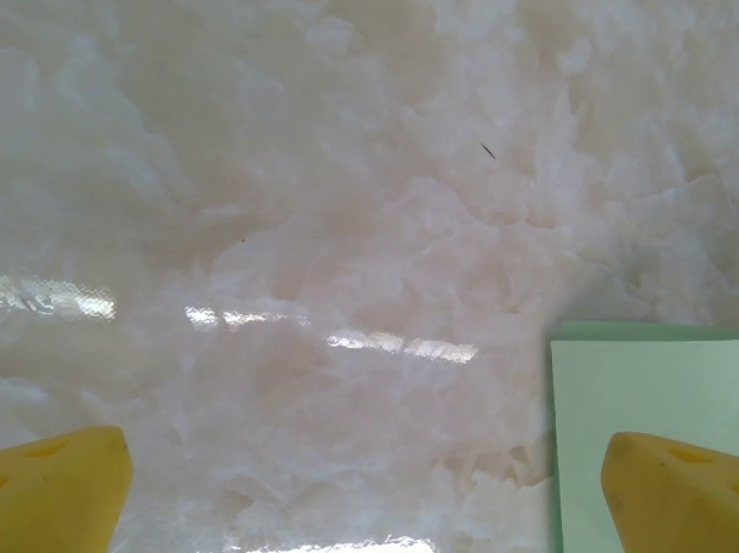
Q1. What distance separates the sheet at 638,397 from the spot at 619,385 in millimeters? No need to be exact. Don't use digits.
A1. Nine millimetres.

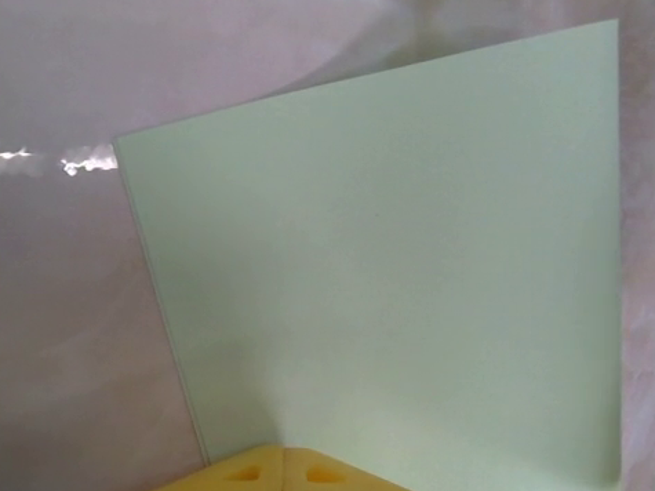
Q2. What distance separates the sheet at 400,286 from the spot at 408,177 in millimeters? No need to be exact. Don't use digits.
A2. Nineteen millimetres.

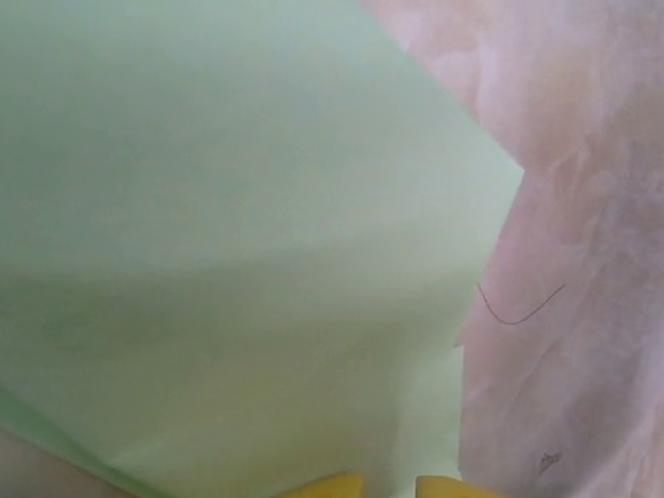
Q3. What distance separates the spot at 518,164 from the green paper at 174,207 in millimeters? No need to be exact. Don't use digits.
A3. Sixty-seven millimetres.

